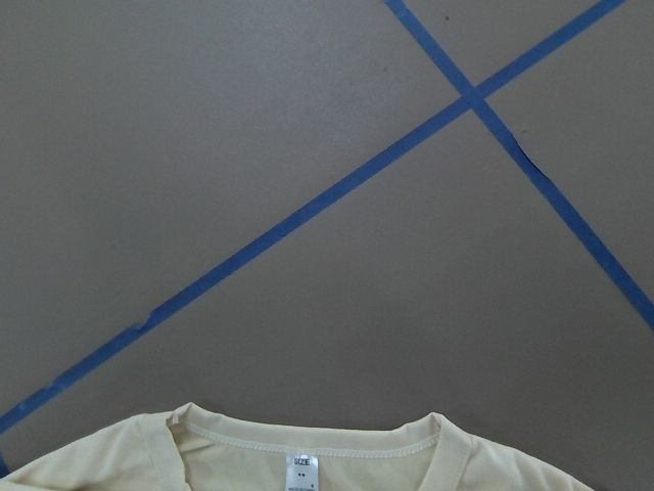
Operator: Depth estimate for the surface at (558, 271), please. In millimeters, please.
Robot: 286 millimeters.
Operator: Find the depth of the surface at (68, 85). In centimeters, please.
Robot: 35.4 centimeters.
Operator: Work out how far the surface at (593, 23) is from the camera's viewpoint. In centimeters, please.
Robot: 31.0 centimeters.
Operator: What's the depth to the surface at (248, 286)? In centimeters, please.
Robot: 30.8 centimeters.
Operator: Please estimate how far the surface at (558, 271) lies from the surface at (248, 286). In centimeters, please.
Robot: 19.3 centimeters.
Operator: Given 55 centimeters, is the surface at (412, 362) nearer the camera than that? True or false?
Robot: True.
